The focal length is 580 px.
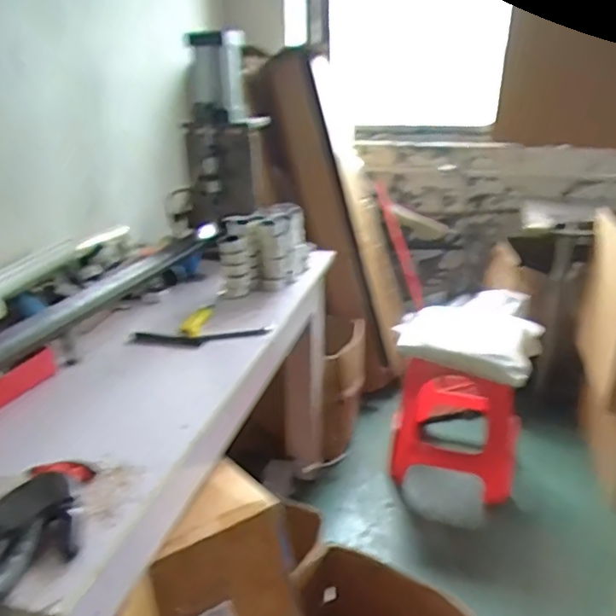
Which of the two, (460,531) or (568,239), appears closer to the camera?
(460,531)

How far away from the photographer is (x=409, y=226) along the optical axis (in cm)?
289.3

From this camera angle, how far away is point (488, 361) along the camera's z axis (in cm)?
167.1

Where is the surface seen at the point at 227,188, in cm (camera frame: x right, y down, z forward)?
(-23.9, -35.3, 171.8)

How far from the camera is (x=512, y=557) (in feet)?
5.608

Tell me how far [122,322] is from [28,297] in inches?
8.56

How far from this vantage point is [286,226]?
4.754ft

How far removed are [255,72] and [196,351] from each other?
1.703 m

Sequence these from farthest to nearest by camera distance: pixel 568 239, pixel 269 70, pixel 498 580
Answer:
pixel 269 70 > pixel 568 239 > pixel 498 580

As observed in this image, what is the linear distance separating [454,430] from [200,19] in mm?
1939

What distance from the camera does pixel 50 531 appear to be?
63.0 centimetres

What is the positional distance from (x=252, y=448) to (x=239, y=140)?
0.905 m

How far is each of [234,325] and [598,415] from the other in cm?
119.5

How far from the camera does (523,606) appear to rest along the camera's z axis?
1585 mm

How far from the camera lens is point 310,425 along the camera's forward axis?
187.0 centimetres

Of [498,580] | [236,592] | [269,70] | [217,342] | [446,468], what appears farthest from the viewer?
[269,70]

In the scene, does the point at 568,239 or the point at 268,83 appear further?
the point at 268,83

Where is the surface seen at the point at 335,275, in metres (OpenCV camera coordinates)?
(0.120, -0.142, 2.500)

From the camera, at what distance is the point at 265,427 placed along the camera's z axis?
175.3cm

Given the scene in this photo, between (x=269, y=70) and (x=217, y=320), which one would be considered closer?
(x=217, y=320)

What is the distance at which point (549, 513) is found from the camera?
1759 mm

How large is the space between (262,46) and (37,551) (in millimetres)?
2446

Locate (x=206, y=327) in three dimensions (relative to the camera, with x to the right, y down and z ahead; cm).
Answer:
(-21.2, 4.0, 120.1)
